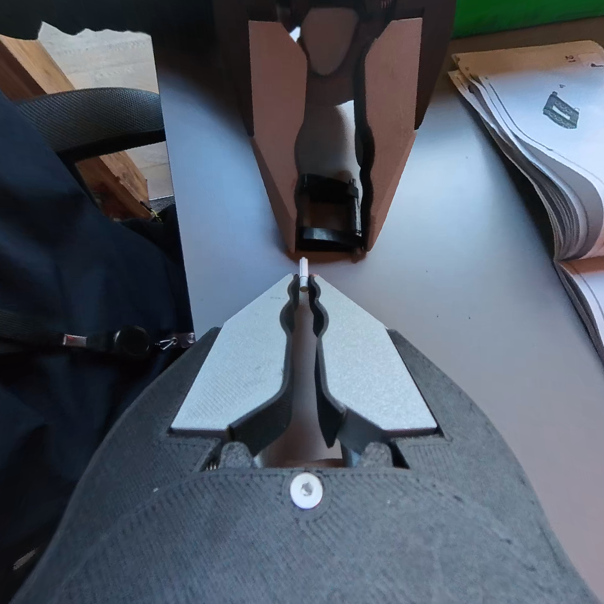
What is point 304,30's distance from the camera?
0.132 metres

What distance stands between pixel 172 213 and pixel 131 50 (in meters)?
1.572

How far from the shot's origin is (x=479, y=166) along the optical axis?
192 mm

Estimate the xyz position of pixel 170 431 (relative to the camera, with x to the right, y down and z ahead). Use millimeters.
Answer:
(-31, 30, 64)

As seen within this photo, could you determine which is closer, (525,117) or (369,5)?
(369,5)

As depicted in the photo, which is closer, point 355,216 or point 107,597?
point 107,597

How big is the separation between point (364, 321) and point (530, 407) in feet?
0.389

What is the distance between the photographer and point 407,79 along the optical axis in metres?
0.122

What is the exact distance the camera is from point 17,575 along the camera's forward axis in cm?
21.4

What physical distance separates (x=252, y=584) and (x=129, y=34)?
2.117 metres

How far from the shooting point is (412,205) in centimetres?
18.3

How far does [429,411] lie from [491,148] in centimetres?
21.8

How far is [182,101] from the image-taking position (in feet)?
0.692

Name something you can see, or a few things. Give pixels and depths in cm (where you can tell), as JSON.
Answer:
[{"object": "chair armrest", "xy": [96, 118], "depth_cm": 30.6}, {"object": "thin white pin", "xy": [303, 269]}, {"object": "green bin", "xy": [543, 5], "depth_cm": 22.1}]

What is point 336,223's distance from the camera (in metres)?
0.178

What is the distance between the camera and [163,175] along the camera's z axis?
3.674 ft

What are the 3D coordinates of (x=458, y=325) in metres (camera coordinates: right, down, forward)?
(0.091, 0.014, 0.157)

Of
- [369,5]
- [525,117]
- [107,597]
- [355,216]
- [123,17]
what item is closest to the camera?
[107,597]
